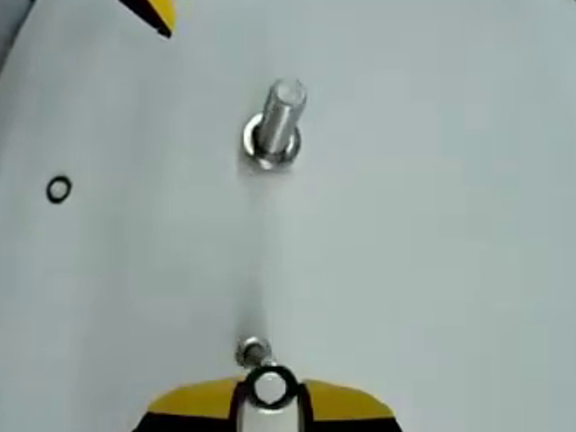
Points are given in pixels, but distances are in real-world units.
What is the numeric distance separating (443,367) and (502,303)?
7.2cm

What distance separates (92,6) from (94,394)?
0.298 meters

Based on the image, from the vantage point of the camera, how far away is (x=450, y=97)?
0.282 metres

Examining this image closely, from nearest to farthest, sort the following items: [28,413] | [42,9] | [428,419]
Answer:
[28,413]
[428,419]
[42,9]

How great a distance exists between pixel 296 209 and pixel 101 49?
0.191 m

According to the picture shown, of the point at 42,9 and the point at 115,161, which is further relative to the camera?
the point at 42,9

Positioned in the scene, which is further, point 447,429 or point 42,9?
point 42,9

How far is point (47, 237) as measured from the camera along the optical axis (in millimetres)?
190

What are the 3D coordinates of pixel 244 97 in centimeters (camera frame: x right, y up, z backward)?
(-2.9, 8.1, -24.1)

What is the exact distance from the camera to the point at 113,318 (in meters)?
0.187

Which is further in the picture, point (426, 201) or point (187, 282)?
point (426, 201)

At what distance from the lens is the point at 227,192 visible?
8.69 inches

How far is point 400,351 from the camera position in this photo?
0.707 feet

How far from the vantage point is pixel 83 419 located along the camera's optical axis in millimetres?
166

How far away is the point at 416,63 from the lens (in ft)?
0.934

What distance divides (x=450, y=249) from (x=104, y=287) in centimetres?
22.8

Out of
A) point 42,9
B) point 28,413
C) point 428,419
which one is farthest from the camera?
point 42,9

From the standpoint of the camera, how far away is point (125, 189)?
208mm

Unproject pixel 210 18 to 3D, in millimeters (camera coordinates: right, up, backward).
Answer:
(-59, 158, -256)

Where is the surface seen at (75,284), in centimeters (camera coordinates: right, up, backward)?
(-12.4, -4.0, -18.7)

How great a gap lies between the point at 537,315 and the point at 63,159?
375mm

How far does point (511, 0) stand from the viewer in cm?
37.2
